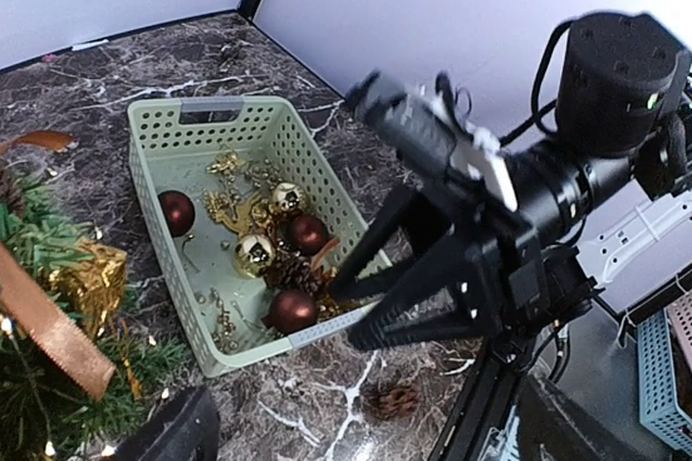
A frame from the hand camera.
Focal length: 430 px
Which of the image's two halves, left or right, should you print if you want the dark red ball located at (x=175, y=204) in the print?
left

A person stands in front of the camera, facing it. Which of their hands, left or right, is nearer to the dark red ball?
right

